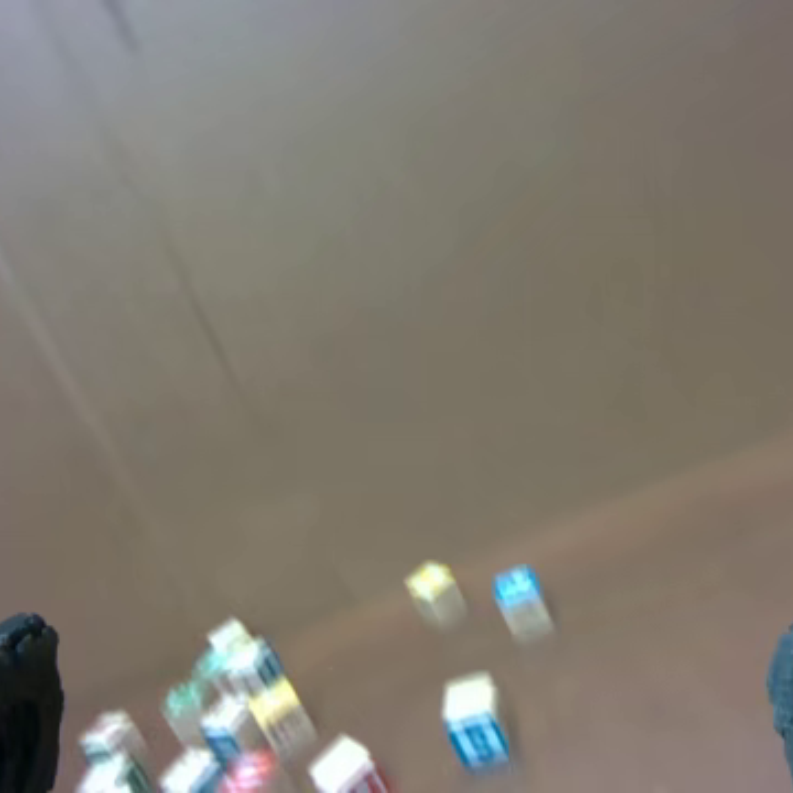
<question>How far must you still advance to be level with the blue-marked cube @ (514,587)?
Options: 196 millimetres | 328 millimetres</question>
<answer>328 millimetres</answer>
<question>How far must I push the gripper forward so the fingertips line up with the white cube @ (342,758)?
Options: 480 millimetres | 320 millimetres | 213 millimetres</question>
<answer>213 millimetres</answer>
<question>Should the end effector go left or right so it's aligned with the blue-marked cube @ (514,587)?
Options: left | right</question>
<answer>right</answer>
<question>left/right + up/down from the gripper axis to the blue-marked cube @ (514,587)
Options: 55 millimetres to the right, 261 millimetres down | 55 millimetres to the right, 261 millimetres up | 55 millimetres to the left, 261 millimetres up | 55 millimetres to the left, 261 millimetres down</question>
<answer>55 millimetres to the right, 261 millimetres down</answer>
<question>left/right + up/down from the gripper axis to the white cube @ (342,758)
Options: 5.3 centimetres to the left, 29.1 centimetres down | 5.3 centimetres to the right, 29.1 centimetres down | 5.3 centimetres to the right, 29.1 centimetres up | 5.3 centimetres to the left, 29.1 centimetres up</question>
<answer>5.3 centimetres to the left, 29.1 centimetres down</answer>
